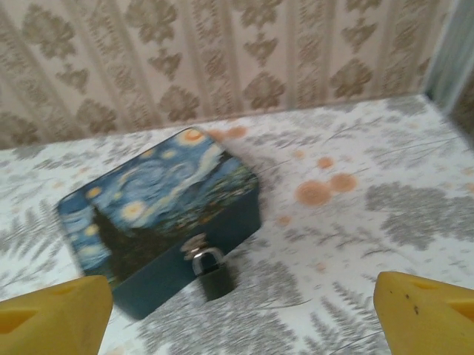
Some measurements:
- What move, in cm along the camera axes (x right, y down, z forward), would bring the gripper's fingertips exactly to the small dark padlock?
= (-2.7, 5.2, 17.9)
